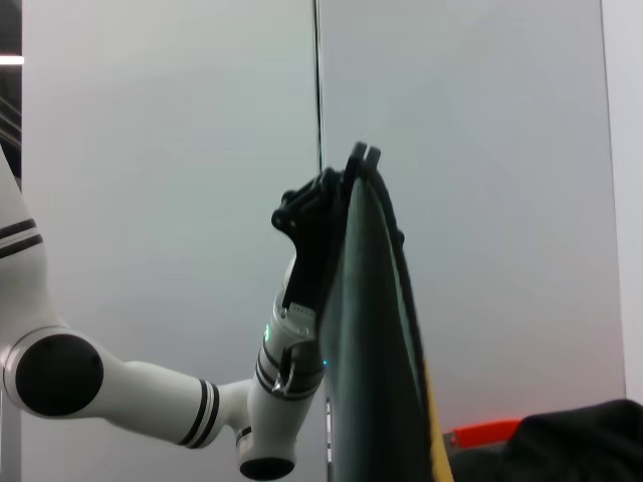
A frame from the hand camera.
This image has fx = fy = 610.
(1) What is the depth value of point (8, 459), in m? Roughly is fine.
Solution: About 0.76 m.
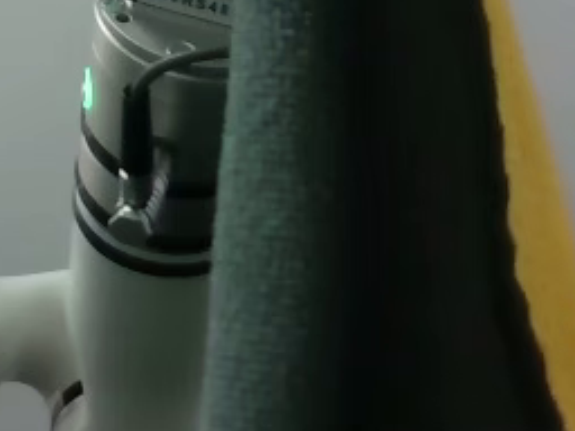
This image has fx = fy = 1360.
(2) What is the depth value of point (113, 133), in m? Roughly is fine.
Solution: About 0.34 m.
